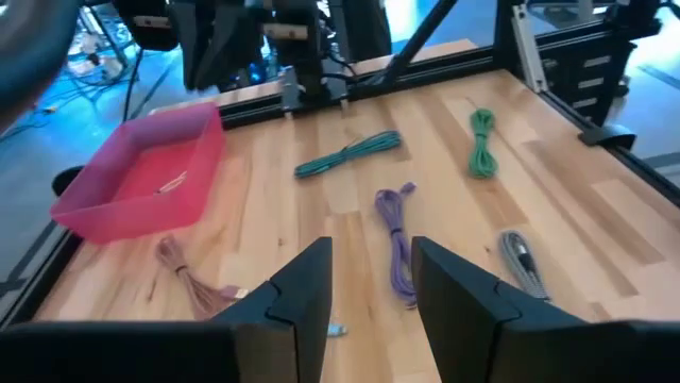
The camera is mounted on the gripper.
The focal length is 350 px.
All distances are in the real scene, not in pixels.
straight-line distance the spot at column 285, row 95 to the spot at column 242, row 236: 33 cm
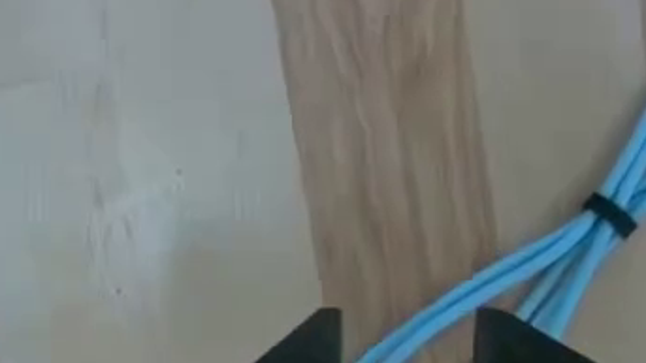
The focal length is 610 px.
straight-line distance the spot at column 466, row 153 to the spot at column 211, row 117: 6 cm
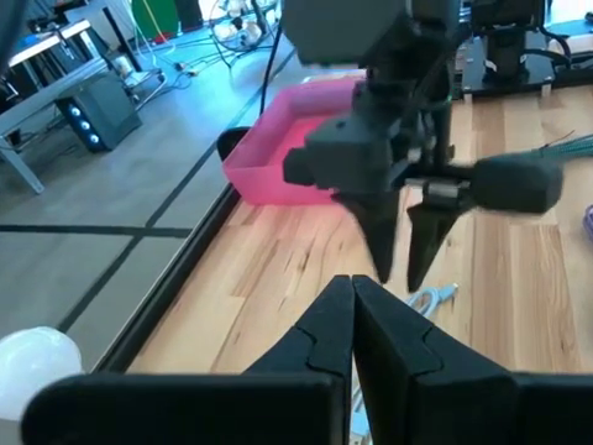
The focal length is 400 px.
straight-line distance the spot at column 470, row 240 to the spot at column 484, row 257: 3 cm
